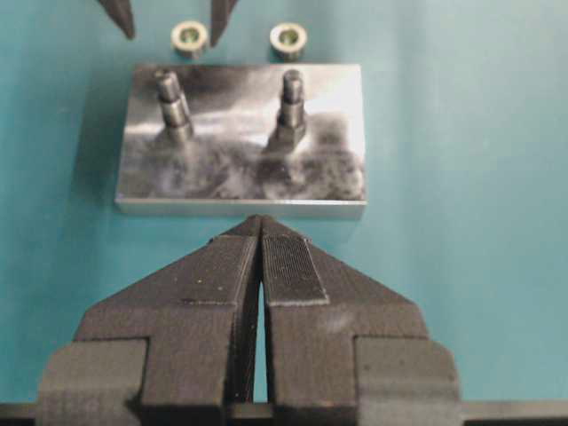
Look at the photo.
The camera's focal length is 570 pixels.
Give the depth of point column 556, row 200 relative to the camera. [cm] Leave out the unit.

35.0

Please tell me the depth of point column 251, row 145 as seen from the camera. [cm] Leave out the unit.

34.2

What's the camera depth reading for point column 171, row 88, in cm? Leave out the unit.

30.4

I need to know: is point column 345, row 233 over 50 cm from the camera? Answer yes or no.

No.

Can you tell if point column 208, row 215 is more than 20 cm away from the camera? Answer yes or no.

Yes.

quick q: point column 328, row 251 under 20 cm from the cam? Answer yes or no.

No.

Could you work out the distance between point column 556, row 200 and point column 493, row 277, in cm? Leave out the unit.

6.8

